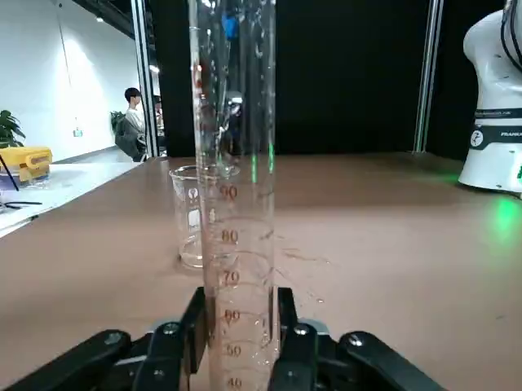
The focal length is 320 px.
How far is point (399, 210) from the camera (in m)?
0.608
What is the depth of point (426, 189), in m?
0.760
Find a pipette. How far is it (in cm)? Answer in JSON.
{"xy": [232, 48], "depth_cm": 8.9}
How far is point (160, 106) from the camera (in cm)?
129.2
